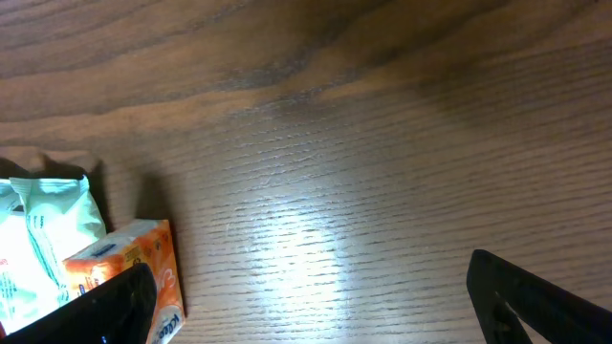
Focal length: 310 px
Distance of the orange box seen at (134, 253) from the lens? Give it in cm.
The orange box seen at (134, 253) sits about 15.1 cm away.
Give the depth of the surface at (592, 174) relative to the camera. Give it in cm.
Depth: 14.2 cm.
Give me the depth of the surface at (33, 202). Give it in cm.
About 17.3 cm from the camera.
Depth of the surface at (574, 277) from the viewer? Give it in cm.
It's 15.6 cm away.
What's the depth to the surface at (45, 86)? Give it in cm.
The camera is 17.6 cm from the surface at (45, 86).
What distance is the surface at (579, 175) from the camera at? Give it in cm.
Maybe 14.3 cm.
